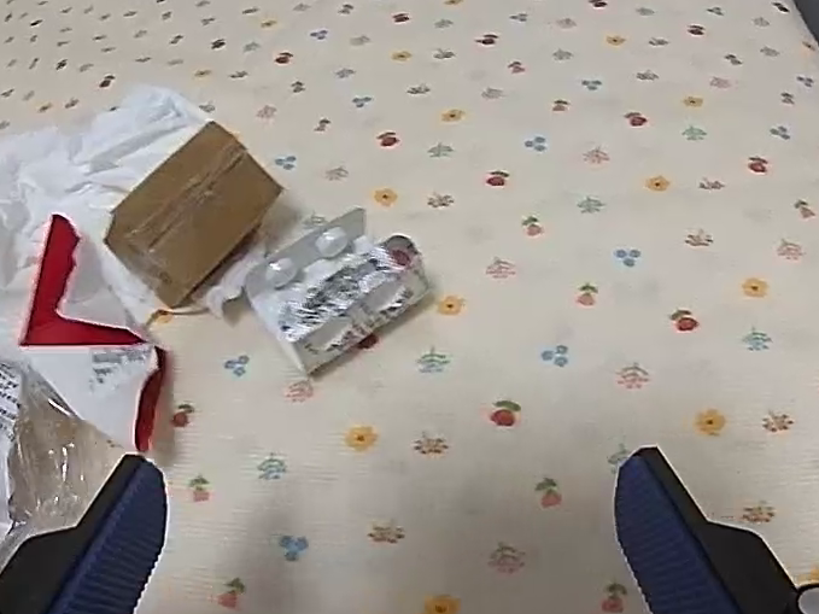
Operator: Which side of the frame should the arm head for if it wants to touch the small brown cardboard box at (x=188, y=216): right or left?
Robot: left
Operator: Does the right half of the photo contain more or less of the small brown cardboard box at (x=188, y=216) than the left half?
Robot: less
